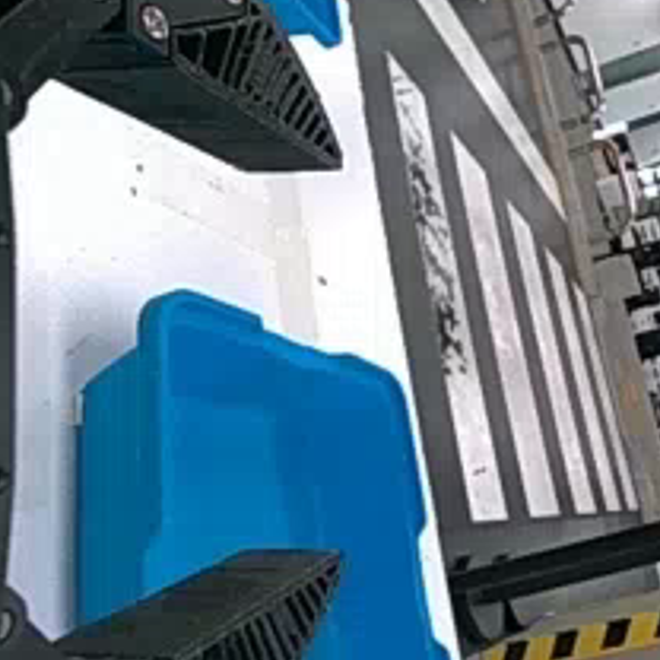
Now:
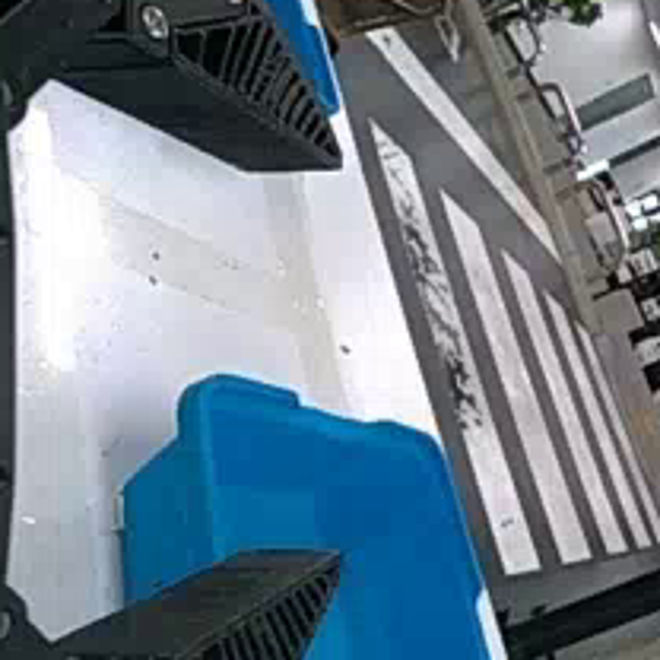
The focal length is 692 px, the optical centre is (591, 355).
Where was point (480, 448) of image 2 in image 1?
[461, 396]
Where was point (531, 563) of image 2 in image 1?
[499, 513]
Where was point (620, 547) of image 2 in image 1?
[589, 508]
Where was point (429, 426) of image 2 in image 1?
[398, 365]
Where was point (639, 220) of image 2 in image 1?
[650, 187]
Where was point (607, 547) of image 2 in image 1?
[577, 506]
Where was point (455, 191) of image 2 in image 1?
[466, 135]
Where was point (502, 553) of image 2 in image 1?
[471, 500]
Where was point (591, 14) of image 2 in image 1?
out of view
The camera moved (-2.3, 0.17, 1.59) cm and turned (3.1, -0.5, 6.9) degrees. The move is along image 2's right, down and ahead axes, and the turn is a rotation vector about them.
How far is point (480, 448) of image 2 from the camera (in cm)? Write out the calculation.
Same point in image 1: (461, 396)
Lens distortion: small
With the camera's turn undone = (461, 396) rotated by (-3.1, 0.5, -6.9) degrees = (475, 449)
Disparity in x = 475 - 480 = -5 px, too small to triangulate
Depth ≈ 293.2 cm
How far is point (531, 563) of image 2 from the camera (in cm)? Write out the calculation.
Same point in image 1: (499, 513)
Lens distortion: small
With the camera's turn undone = (499, 513) rotated by (-3.1, 0.5, -6.9) degrees = (526, 562)
Disparity in x = 526 - 531 = -5 px, too small to triangulate
Depth ≈ 296.4 cm
